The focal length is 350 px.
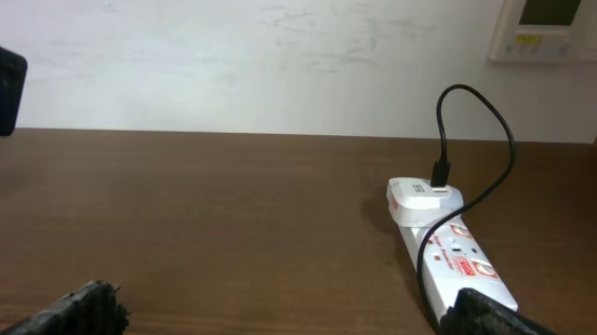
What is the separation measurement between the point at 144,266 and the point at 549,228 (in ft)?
1.485

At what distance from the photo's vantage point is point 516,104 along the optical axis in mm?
621

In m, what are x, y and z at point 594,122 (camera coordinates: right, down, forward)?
(0.528, -0.080, 0.641)

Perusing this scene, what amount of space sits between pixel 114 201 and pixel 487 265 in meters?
0.414

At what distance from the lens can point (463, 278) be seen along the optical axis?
30.1 centimetres

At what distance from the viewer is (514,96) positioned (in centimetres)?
61.5

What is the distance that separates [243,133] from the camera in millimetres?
630

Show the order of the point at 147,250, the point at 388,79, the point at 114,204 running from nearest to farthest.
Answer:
1. the point at 147,250
2. the point at 114,204
3. the point at 388,79

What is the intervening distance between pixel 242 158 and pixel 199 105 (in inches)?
5.50

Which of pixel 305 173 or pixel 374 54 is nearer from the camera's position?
pixel 305 173

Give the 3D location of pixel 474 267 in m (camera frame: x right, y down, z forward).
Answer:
(0.156, 0.089, 0.314)

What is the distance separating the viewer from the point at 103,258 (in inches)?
13.20

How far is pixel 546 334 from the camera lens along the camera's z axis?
67mm

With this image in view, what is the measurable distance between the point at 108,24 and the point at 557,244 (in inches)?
26.52

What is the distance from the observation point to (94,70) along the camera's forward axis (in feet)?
1.865

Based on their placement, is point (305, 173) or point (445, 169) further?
point (305, 173)

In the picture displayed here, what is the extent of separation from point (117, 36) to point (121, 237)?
1.142 feet

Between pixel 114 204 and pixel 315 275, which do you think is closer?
pixel 315 275

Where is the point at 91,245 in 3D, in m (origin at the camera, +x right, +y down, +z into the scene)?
(-0.214, 0.081, 0.352)

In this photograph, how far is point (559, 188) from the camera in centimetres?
50.6

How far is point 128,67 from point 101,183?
216mm

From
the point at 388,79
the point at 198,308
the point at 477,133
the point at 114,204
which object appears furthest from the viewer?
the point at 477,133

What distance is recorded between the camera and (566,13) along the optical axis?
0.537m
